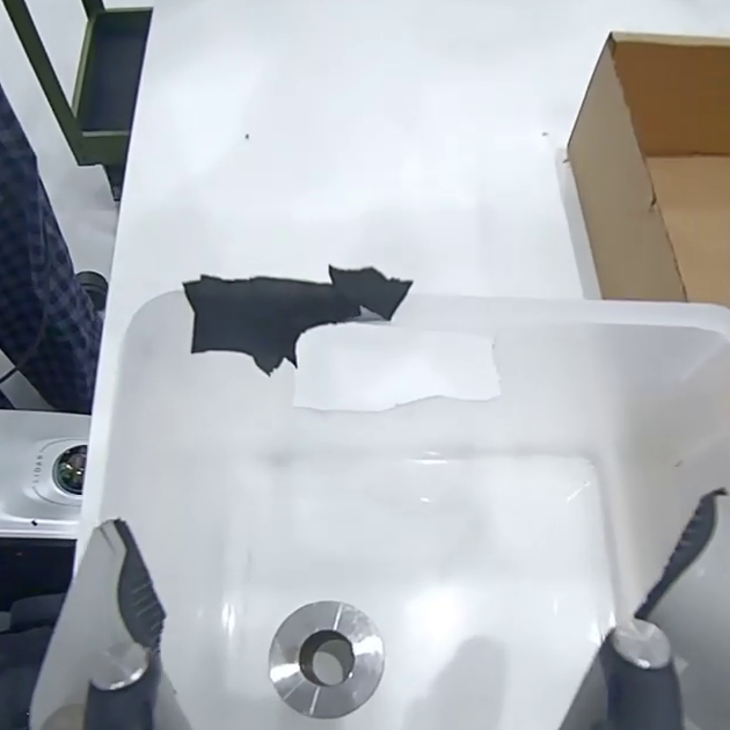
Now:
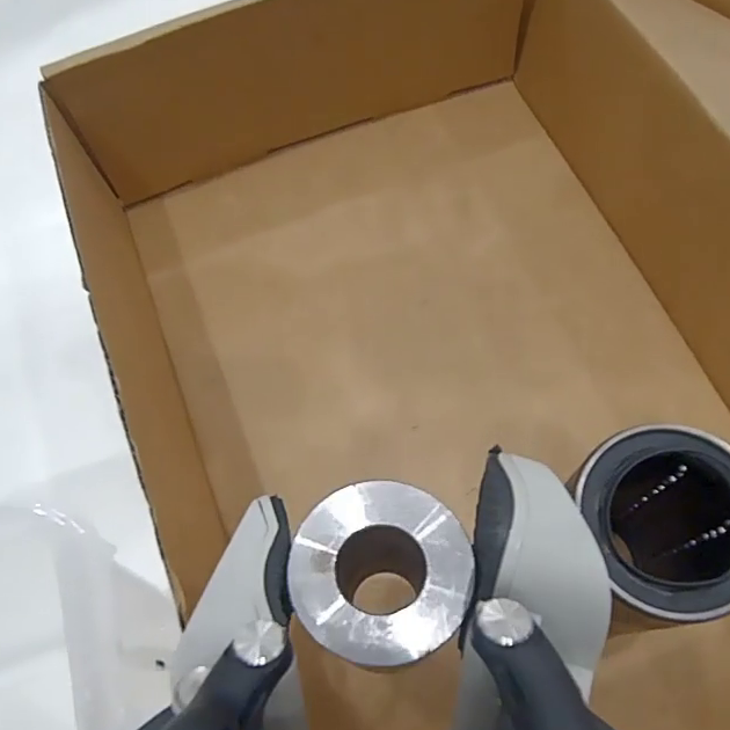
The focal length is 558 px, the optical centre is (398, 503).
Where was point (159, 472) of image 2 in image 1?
hidden
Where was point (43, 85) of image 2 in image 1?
[610, 45]
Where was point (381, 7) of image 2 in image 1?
out of view
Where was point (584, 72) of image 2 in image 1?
out of view
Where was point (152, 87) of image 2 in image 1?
[668, 80]
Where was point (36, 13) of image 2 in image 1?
out of view
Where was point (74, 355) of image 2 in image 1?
[524, 251]
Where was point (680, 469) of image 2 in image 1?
out of view
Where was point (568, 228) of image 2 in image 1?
out of view
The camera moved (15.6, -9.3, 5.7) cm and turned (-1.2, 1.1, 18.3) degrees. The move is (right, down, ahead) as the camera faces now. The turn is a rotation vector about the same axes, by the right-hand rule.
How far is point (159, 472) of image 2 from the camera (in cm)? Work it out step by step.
In image 1: hidden, so can't triangulate
Estimated depth ≈ 16.3 cm
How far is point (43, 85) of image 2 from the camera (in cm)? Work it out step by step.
In image 1: (610, 45)
Lens distortion: too large to triangulate
Estimated depth ≈ 19.5 cm
